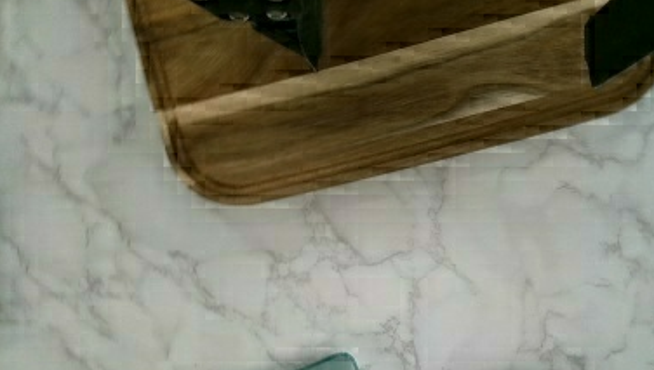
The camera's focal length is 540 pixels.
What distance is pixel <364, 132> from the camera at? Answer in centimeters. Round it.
Approximately 41 cm.
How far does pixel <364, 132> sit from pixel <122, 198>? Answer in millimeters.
Best guess: 200 mm.
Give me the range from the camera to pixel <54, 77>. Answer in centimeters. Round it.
It's about 45 cm away.
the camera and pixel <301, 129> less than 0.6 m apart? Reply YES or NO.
YES.
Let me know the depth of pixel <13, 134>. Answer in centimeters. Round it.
Around 45 cm.
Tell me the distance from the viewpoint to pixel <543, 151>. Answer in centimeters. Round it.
41 cm, roughly.
